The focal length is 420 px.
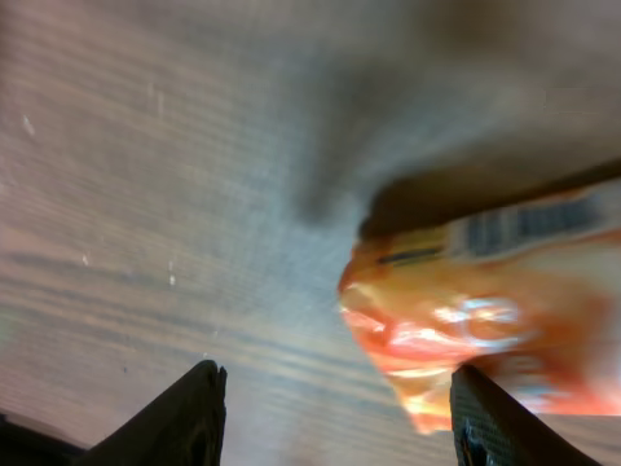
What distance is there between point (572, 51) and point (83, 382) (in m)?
0.238

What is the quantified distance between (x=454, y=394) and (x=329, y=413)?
9.2 centimetres

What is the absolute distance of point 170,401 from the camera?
7.3 centimetres

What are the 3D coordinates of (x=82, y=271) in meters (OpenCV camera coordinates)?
(-0.079, 0.013, 0.154)

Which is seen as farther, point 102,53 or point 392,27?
point 102,53

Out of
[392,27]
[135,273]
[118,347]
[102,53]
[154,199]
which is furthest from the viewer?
[118,347]

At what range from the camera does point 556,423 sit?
136 millimetres

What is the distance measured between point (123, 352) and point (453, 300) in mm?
151

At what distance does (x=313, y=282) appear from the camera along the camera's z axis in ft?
0.408

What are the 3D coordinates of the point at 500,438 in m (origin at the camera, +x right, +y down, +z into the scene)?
(0.032, 0.035, 0.068)

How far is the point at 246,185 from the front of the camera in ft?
0.357

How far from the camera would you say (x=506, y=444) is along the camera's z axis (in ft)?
0.214

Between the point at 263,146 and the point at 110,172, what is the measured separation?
48 mm

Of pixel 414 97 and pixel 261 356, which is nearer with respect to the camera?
pixel 414 97

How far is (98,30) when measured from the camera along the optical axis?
9.3cm

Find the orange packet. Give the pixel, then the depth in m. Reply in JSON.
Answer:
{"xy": [559, 325], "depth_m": 0.079}

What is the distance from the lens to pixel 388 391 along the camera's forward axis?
0.149m

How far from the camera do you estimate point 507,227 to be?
0.086 meters
